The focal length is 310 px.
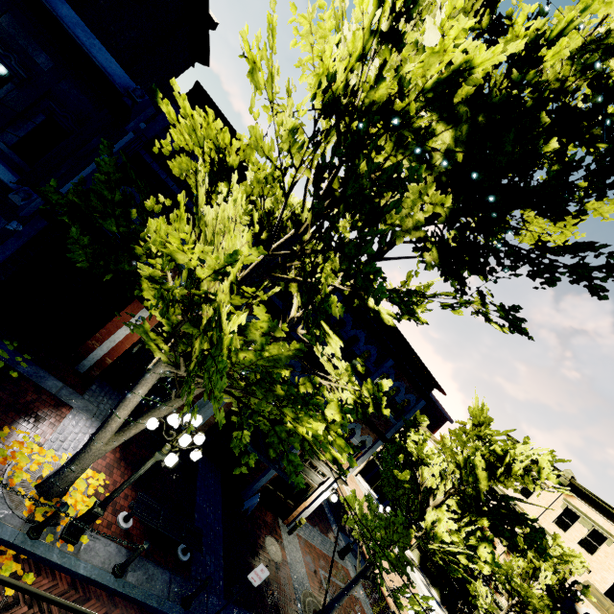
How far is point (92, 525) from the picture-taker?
23.6ft

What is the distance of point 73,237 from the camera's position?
4.32 meters

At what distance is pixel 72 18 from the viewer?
7.61 m

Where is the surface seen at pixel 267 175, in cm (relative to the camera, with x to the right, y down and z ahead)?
(-101, -335, 779)

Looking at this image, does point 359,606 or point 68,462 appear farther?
point 359,606

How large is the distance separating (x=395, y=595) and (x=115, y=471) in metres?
9.66

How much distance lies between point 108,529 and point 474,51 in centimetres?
1199

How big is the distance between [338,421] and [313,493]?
10.7 meters

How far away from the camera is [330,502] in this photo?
2198cm

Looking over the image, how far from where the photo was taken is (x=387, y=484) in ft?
37.8

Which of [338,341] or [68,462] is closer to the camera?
[68,462]

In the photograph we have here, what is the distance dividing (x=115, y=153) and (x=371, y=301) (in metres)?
9.06

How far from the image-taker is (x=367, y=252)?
3307mm

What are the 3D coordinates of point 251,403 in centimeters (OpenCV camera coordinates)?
(-111, 195, 620)

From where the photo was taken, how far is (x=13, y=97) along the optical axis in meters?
7.80

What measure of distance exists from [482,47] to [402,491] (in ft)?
42.7

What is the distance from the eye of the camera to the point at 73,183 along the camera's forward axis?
4172mm

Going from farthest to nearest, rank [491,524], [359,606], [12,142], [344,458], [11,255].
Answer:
[359,606]
[491,524]
[11,255]
[12,142]
[344,458]

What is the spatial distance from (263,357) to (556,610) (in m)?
28.8

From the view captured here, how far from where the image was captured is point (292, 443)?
18.6 ft

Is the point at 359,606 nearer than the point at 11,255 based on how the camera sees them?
No

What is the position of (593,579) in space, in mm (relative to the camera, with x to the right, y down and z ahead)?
(19910, 18976, 21344)

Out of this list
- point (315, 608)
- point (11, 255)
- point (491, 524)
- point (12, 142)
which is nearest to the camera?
point (12, 142)
